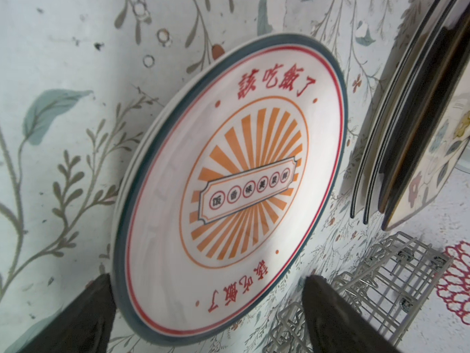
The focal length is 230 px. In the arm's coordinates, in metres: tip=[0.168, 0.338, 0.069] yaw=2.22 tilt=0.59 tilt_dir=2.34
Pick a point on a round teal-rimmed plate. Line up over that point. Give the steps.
Round teal-rimmed plate: pixel (239, 171)
Going straight down, the gripper lands at: (174, 240)
Error right in the image ≈ 0.045 m
Error up in the image ≈ 0.023 m
Image right, in the arm's axes = (cos(yaw), sin(yaw)) = (cos(2.22), sin(2.22)) = (-0.605, 0.797)
Image up, in the arm's axes = (-sin(yaw), cos(yaw)) = (-0.797, -0.605)
Move = error right · image right + error up · image up = 0.045 · (-0.605, 0.797) + 0.023 · (-0.797, -0.605) = (-0.046, 0.022) m
Goal = tip + move = (0.168, 0.338) + (-0.046, 0.022) = (0.122, 0.360) m
Distance to move = √((-0.046)² + 0.022²) = 0.051 m
Lined up before moving (within 0.02 m)? 0.051 ≥ 0.02, so no
